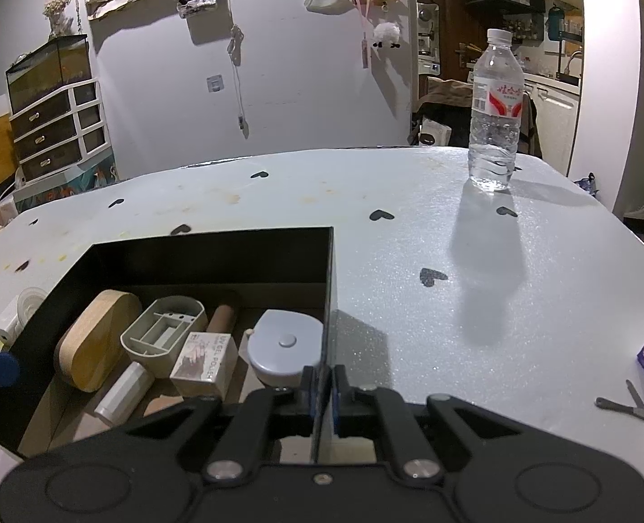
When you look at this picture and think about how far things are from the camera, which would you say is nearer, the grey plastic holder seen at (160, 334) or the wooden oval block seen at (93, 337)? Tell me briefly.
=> The nearer one is the wooden oval block.
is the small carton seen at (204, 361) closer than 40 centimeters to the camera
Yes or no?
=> yes
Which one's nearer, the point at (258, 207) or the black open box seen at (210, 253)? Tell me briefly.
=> The black open box seen at (210, 253) is in front.
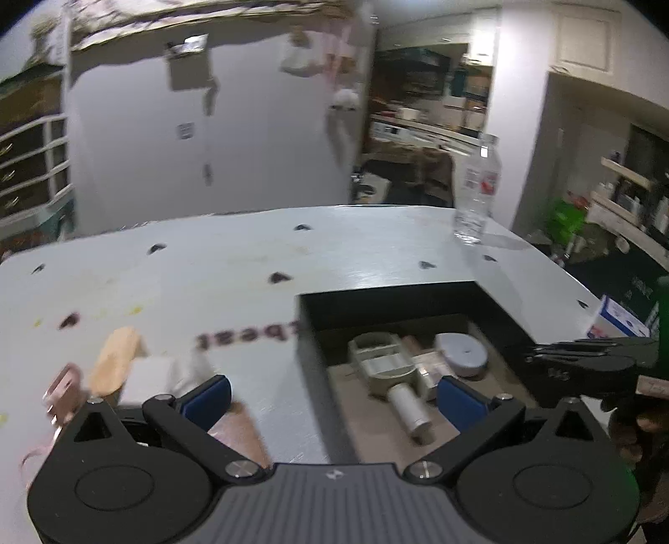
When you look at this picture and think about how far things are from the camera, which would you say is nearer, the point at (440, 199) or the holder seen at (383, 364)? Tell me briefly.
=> The nearer one is the holder seen at (383, 364).
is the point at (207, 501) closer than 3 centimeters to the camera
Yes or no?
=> no
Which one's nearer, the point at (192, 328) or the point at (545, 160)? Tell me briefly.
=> The point at (192, 328) is in front.
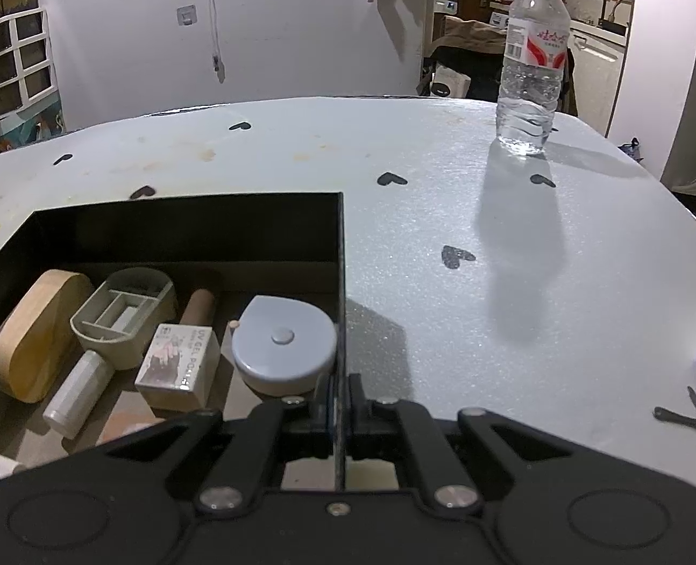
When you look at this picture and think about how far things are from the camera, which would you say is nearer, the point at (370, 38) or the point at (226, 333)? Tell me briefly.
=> The nearer one is the point at (226, 333).
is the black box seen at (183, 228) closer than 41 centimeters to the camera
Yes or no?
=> yes
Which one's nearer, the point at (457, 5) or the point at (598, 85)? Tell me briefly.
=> The point at (598, 85) is in front.
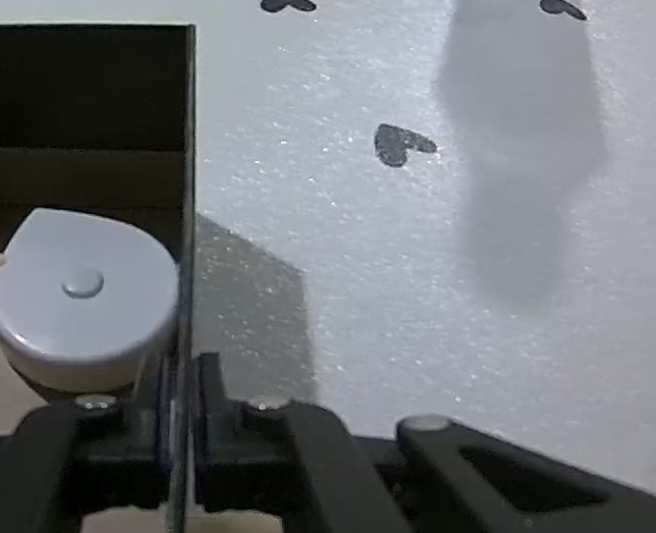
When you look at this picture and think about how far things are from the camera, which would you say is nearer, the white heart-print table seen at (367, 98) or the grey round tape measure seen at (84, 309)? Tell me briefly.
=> The nearer one is the grey round tape measure.
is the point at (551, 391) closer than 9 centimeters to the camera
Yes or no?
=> no
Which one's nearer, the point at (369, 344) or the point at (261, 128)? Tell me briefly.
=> The point at (369, 344) is in front.
